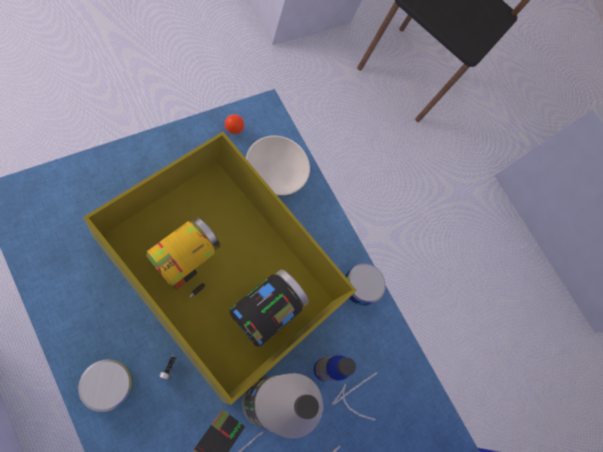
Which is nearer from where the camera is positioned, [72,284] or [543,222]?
[72,284]

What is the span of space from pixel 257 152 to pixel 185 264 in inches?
13.28

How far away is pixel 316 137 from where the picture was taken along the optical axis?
2134 mm

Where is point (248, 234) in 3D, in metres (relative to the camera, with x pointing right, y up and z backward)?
(-0.111, -0.018, -0.991)

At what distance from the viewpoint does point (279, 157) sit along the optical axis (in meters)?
1.067

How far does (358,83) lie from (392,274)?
947mm

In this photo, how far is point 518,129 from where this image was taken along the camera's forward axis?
96.84 inches

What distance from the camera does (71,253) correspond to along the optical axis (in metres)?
0.894

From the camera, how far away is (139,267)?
0.915 m

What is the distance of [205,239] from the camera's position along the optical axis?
0.829 metres

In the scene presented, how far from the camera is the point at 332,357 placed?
85.8cm

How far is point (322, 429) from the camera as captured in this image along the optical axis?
2.975 ft

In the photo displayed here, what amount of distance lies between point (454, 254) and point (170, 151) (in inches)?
58.97

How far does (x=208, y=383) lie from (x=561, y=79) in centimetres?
266.9

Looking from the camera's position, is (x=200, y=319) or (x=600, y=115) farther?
(x=600, y=115)

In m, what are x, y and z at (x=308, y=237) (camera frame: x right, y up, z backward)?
(0.014, -0.022, -0.896)
